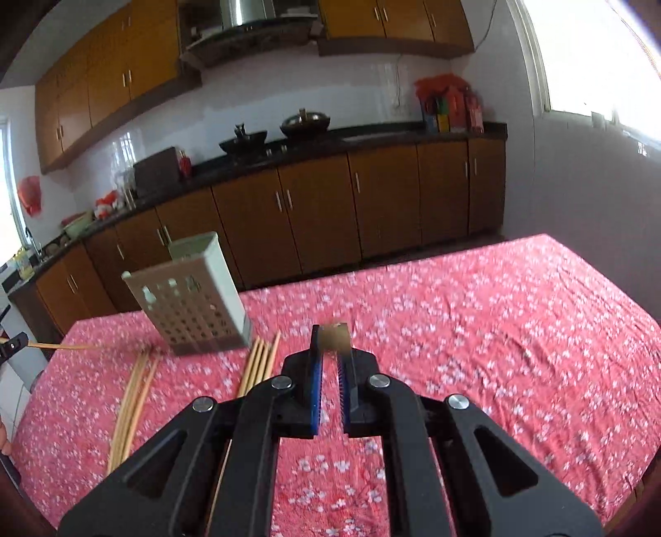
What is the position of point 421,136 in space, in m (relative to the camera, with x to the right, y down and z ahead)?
(0.533, -0.770, 1.286)

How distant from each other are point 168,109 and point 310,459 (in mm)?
2211

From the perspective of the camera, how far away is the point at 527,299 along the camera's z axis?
29.6cm

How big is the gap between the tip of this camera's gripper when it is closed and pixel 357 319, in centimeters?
21.4

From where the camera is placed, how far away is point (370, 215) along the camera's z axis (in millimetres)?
1477

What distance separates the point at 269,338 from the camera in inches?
12.98

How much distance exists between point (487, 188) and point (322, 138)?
1186mm

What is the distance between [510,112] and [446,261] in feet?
5.392

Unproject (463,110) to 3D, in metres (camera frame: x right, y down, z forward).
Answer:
(0.940, -1.113, 1.362)

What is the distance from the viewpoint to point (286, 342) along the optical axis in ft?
1.047

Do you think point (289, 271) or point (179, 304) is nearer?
point (179, 304)

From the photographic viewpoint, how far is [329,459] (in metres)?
0.178

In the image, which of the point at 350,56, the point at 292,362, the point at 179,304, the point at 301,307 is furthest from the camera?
the point at 350,56

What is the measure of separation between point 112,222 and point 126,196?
504 millimetres

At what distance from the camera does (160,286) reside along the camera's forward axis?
0.835 feet

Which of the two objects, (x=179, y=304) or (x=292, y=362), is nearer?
(x=292, y=362)

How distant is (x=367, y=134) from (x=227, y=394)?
1.931 meters

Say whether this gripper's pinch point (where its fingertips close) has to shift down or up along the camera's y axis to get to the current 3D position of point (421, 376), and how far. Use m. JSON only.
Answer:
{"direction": "down", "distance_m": 0.078}

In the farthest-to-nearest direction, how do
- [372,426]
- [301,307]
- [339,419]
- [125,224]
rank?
[125,224], [301,307], [339,419], [372,426]

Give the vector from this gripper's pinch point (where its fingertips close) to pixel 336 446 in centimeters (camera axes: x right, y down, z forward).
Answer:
(0.5, 12.4, 6.0)

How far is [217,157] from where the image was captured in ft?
5.408

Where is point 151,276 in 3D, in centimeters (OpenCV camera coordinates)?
(-20.5, 0.9, 24.2)

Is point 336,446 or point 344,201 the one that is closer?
point 336,446

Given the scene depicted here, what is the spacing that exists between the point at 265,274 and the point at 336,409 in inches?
54.91

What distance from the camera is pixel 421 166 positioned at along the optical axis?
1361 millimetres

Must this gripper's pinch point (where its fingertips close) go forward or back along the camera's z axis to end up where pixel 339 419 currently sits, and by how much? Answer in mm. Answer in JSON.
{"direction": "forward", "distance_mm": 85}

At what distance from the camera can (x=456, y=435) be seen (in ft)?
0.166
